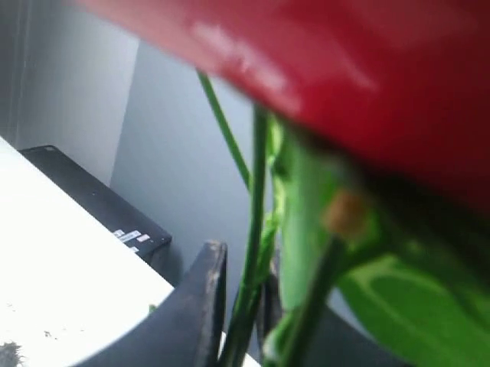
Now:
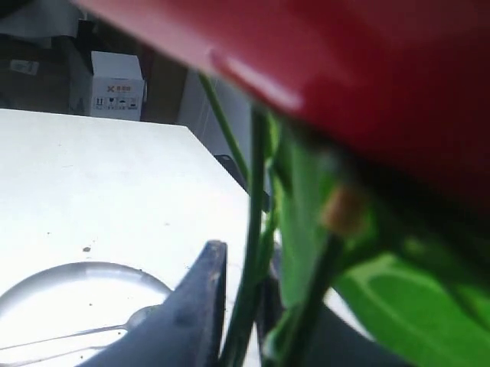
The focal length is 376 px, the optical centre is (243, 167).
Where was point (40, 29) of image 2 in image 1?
out of view
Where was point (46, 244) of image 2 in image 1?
out of view
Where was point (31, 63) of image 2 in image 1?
out of view
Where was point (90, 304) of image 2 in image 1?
out of view
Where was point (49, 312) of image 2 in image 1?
out of view
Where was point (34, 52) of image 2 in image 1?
out of view
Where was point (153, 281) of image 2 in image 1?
out of view
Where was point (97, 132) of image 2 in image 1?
out of view
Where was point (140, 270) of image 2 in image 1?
out of view
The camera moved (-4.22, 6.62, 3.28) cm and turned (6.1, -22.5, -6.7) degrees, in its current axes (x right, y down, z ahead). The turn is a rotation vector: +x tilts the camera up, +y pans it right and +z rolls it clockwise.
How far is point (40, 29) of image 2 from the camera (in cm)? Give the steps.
In image 1: out of view, so can't triangulate
Depth by eye ≈ 197.0 cm
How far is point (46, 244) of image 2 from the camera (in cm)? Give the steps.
In image 1: out of view, so can't triangulate
Depth by eye ≈ 49.5 cm
